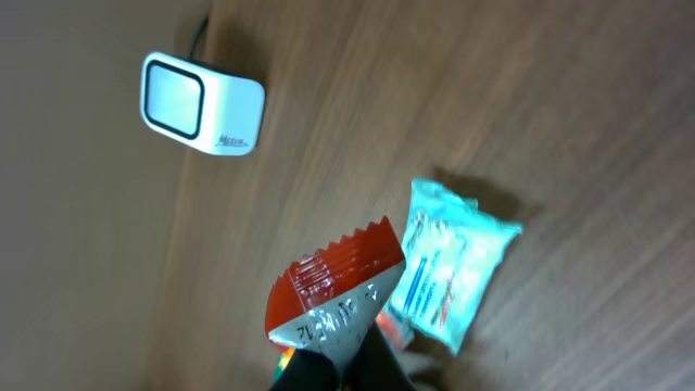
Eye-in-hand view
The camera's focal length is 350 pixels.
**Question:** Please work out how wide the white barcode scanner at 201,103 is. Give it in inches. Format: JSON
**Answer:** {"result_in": 3.5}

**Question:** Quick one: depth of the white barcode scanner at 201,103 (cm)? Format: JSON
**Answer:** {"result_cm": 37.6}

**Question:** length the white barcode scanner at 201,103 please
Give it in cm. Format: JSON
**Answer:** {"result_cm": 14.0}

